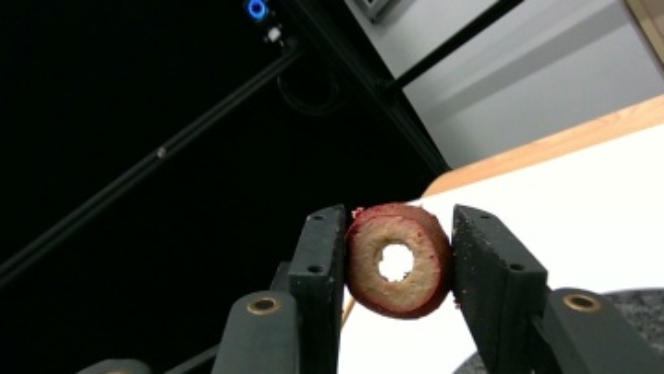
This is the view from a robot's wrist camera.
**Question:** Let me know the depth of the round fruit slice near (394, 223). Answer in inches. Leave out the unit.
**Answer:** 3.4

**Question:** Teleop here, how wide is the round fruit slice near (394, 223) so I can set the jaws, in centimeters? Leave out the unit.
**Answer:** 2.3

